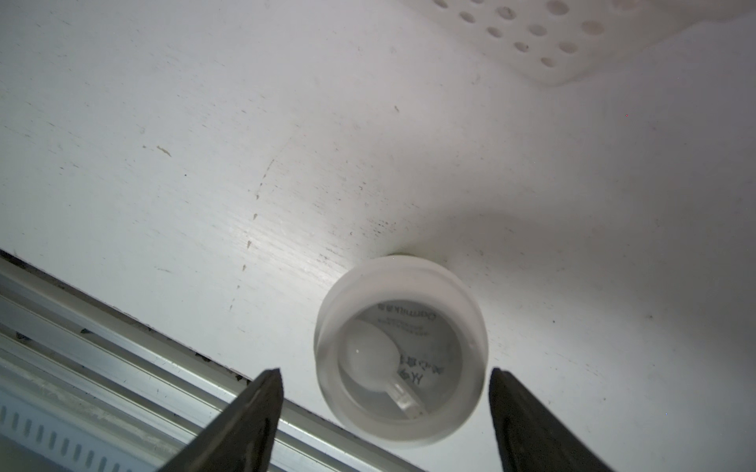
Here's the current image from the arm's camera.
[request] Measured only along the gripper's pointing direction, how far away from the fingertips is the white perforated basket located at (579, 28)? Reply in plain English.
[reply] The approach depth from the fingertips to the white perforated basket is about 56mm.
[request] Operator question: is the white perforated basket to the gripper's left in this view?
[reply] no
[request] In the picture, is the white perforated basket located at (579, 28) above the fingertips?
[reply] Yes.
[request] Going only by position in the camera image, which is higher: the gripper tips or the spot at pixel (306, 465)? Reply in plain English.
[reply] In the camera image, the gripper tips appear higher than the spot at pixel (306, 465).
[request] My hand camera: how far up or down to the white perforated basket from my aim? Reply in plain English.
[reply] The TCP, moving up or down in the tool frame to center on the white perforated basket, needs to go 107mm up.
